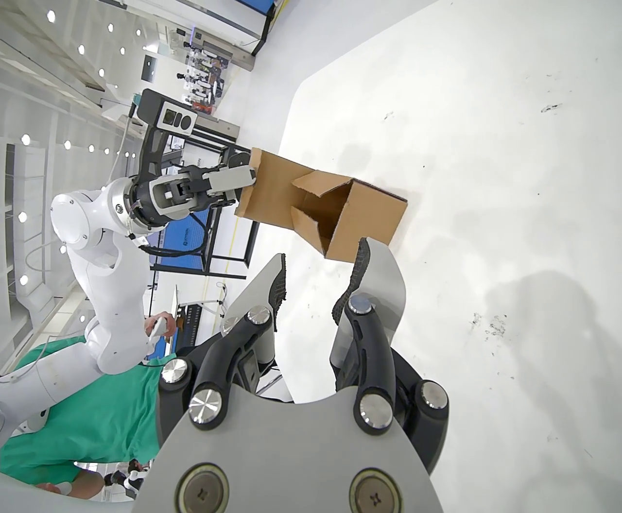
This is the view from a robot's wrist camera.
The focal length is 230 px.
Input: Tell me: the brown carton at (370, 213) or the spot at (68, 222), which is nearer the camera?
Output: the brown carton at (370, 213)
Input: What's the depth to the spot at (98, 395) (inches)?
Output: 27.1 inches
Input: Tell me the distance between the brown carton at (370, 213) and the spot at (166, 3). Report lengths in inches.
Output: 175.0 inches
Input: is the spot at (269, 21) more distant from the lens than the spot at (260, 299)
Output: yes
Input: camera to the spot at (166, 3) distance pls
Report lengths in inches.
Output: 108.2 inches
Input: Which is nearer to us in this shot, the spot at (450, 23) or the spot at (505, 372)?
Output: the spot at (505, 372)
